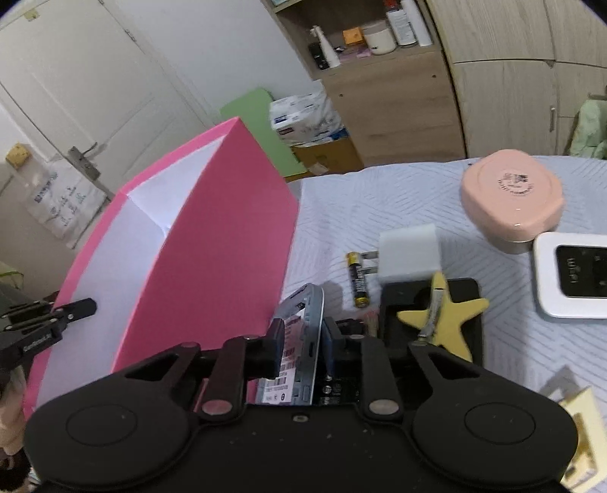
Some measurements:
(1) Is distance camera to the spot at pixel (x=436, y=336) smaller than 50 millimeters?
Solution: Nope
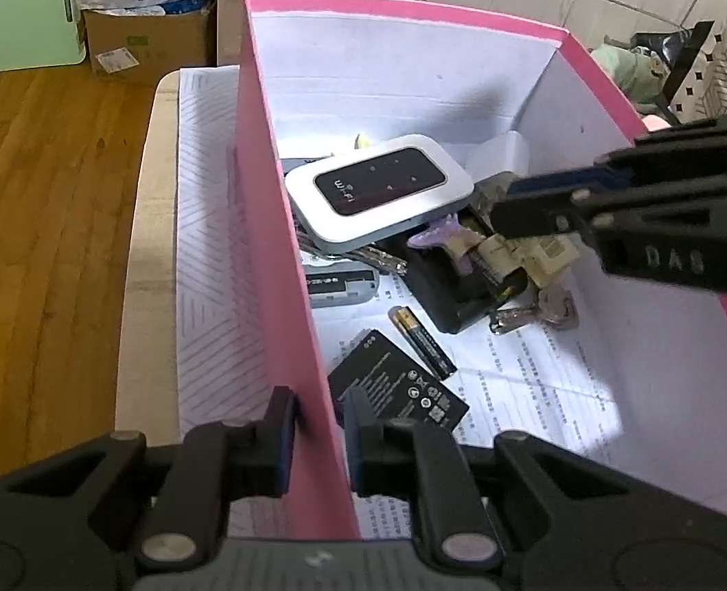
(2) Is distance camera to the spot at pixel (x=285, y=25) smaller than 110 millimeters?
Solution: Nope
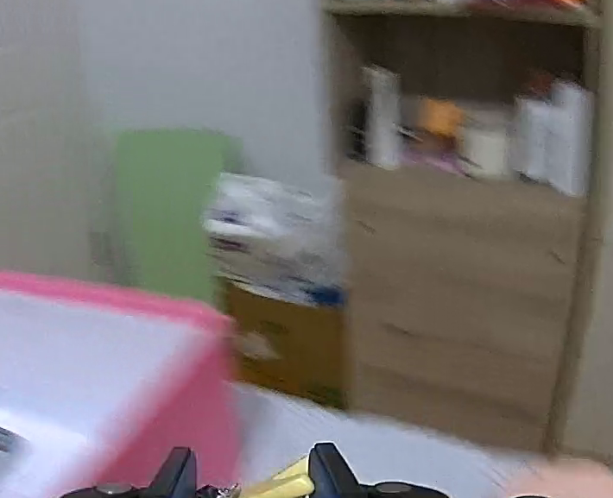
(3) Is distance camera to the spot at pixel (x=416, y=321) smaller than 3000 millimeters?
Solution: Yep
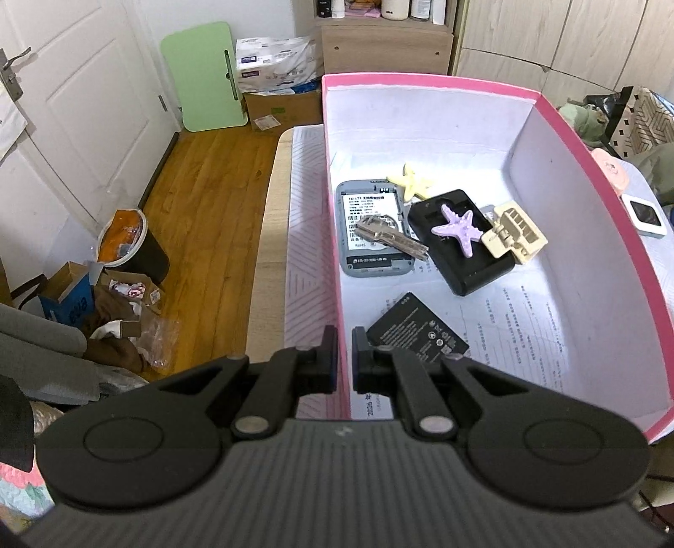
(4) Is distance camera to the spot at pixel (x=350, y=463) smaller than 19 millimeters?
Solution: Nope
